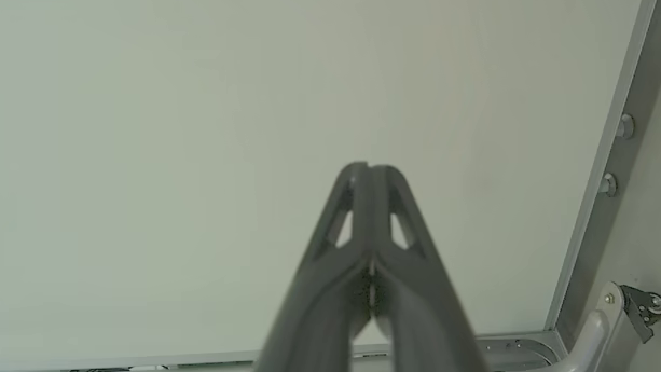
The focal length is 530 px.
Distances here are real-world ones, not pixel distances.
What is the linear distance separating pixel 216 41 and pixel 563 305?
77.6 centimetres

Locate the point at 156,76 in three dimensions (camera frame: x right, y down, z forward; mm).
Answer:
(-209, -133, 637)

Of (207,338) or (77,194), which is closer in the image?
(77,194)

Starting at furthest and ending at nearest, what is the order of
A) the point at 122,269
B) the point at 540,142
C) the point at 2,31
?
the point at 122,269, the point at 540,142, the point at 2,31

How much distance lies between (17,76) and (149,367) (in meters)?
0.531

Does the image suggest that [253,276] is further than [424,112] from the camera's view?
Yes

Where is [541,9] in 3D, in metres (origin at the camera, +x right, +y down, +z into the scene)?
(0.258, -0.215, 0.615)

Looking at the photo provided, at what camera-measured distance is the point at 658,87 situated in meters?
0.704

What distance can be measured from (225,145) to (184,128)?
56 millimetres

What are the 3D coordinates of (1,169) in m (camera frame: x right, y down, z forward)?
(-0.425, -0.021, 0.697)

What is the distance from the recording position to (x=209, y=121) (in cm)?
67.7

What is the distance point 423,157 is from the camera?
28.79 inches

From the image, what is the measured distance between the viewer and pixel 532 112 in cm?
69.7

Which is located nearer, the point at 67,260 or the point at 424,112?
the point at 424,112

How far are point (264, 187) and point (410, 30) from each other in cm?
29.0

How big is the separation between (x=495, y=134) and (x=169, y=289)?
537mm

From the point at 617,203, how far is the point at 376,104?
44.3 cm

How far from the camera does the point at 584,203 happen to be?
789mm

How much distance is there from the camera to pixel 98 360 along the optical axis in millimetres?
925

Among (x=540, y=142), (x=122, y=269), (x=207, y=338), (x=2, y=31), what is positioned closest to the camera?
(x=2, y=31)

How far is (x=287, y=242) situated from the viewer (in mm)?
798

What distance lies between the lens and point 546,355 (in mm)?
926

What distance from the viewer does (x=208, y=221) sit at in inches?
30.06
